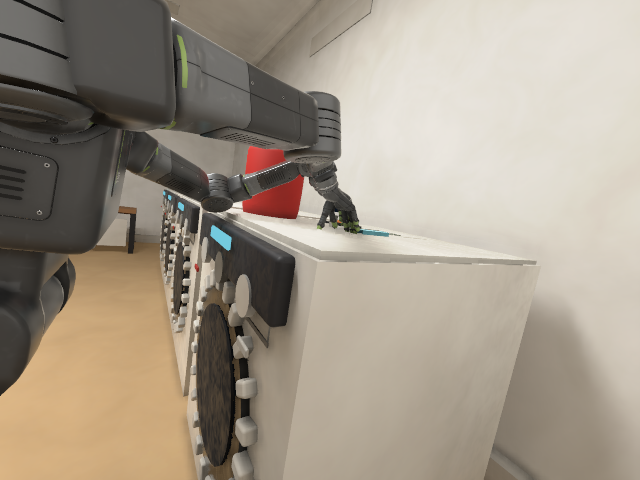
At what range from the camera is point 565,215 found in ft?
3.296

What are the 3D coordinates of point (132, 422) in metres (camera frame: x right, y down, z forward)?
(-0.803, 0.781, 1.132)

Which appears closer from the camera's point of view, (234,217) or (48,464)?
(234,217)

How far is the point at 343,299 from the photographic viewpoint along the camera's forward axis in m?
0.444

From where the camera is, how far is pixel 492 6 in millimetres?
1270

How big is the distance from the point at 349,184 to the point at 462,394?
5.199 ft

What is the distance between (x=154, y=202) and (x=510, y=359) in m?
4.921

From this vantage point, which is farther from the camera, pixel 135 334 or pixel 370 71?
pixel 370 71

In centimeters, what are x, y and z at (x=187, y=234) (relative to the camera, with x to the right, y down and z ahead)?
(-67.3, -2.8, 134.2)

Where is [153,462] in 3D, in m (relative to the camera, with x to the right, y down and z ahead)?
(-0.621, 0.829, 0.985)

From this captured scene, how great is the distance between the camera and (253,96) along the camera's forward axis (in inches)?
11.04

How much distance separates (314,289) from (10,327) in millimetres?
337

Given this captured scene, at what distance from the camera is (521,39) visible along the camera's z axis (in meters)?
1.161

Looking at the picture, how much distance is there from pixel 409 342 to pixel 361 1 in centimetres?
258.0

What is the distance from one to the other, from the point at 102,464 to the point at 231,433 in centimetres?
75.4

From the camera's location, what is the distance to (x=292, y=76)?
9.972 feet

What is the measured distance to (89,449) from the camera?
99.5cm

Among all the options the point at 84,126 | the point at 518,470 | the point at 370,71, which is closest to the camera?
the point at 84,126

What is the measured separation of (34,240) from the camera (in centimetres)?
25.0

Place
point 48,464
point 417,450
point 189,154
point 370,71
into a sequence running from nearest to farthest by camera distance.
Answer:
point 417,450 → point 48,464 → point 370,71 → point 189,154

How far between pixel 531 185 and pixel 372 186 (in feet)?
3.057

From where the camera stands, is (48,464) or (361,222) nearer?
(48,464)

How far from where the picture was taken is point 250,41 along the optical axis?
3540 mm
